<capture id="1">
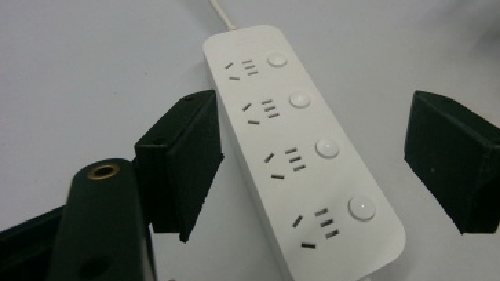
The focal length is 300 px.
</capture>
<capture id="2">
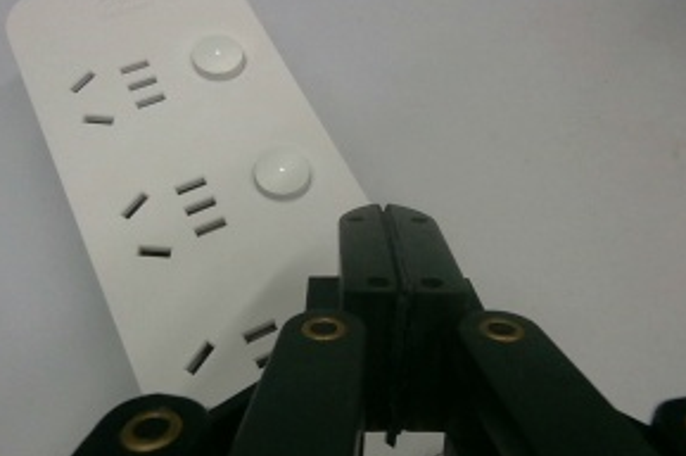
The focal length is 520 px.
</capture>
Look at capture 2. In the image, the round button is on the left.
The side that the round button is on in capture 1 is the right.
